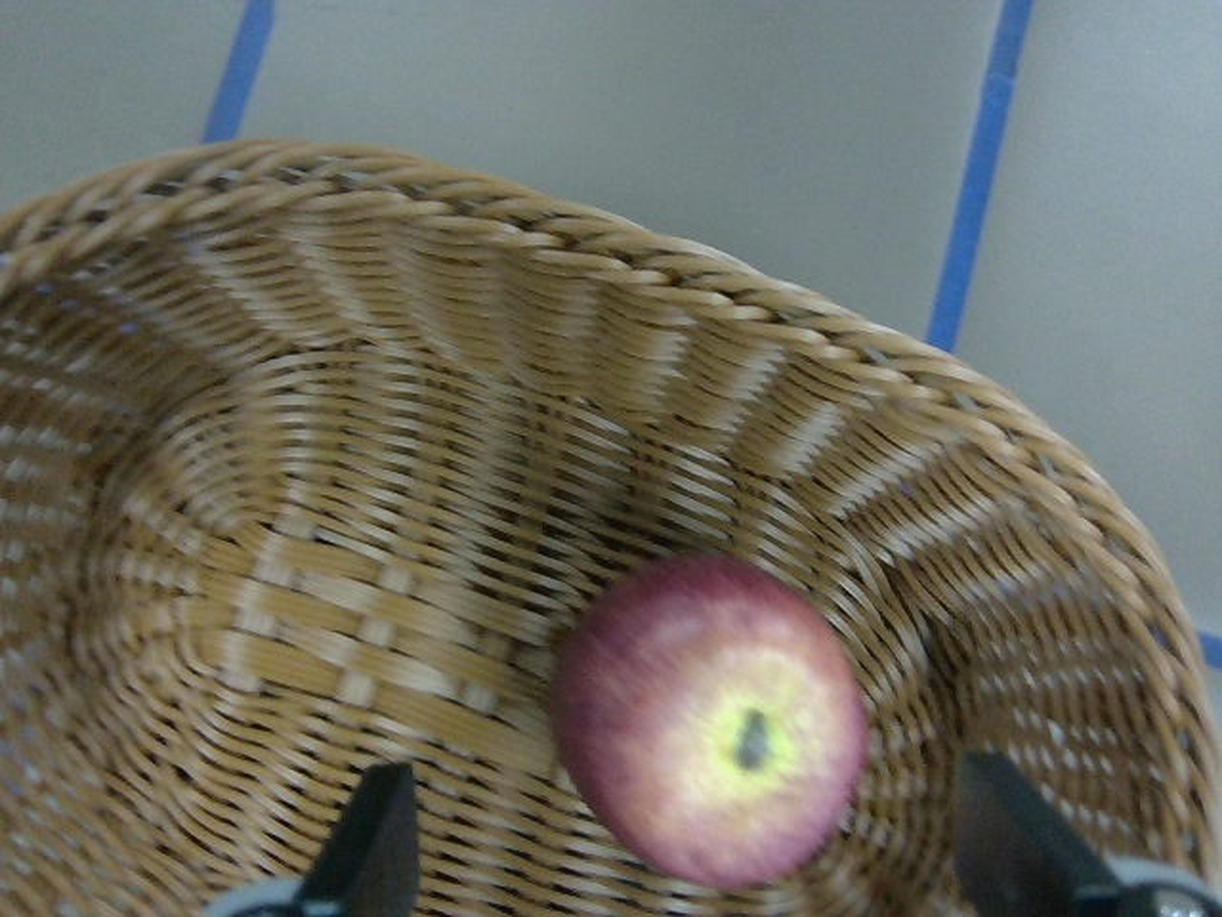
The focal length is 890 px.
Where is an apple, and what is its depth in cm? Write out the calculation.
Location: (711, 726)
Endpoints: (595, 603), (830, 838)
Apparent size = √((830 - 595)² + (838 - 603)²) = 332 px
True size ≈ 8.0 cm
Distance from the camera = focal length · true size / apparent size = 890 · 8.0 / 332 = 21.4 cm
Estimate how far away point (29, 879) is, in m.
0.233
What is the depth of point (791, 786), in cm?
20.8
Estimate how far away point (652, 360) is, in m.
0.236
